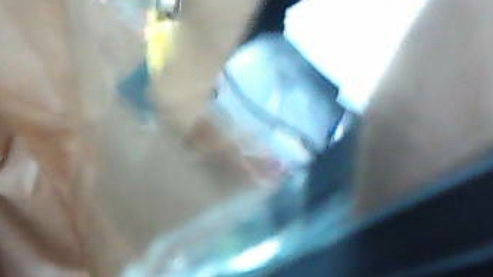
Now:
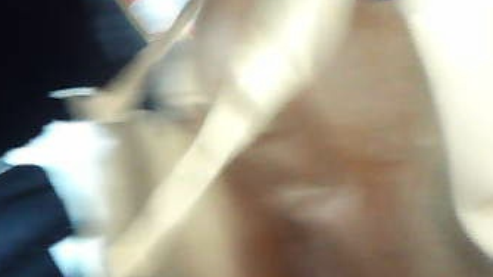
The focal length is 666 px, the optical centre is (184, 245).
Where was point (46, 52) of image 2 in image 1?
out of view
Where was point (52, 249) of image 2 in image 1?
out of view
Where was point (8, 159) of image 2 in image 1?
out of view
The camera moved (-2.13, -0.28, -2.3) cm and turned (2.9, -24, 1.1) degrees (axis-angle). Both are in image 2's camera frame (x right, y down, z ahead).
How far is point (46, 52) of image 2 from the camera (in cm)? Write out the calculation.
Match in image 1: out of view, so can't triangulate
Depth by eye ~ 38.7 cm
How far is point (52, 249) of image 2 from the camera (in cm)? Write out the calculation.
Match in image 1: out of view, so can't triangulate
Depth by eye ~ 49.7 cm
